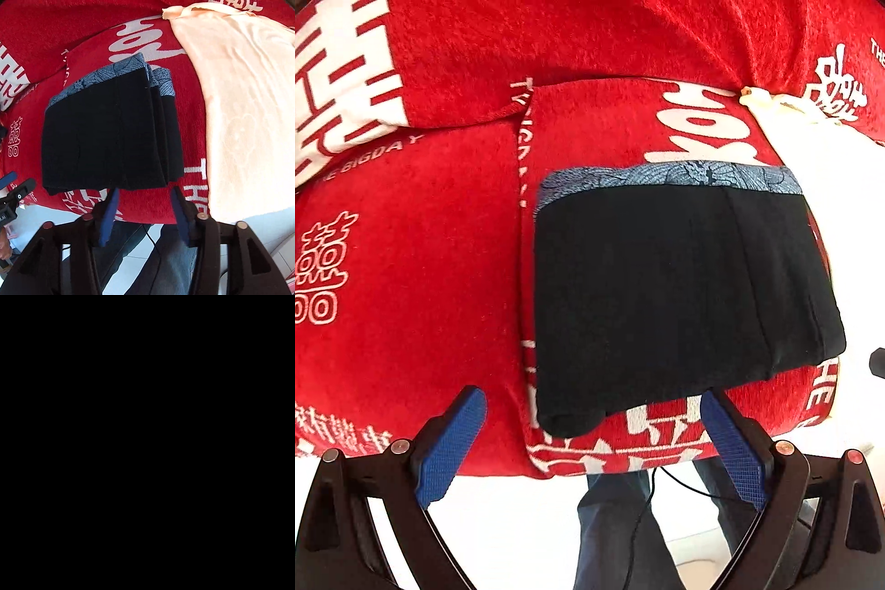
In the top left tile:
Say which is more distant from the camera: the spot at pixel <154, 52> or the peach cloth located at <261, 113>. the spot at pixel <154, 52>
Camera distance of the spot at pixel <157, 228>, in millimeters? roughly 738mm
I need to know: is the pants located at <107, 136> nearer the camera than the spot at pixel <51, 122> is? yes
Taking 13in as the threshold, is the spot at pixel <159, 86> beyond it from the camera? no
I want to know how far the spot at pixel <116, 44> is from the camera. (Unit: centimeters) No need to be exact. roughly 29cm
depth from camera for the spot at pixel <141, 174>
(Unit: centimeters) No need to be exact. roughly 16cm
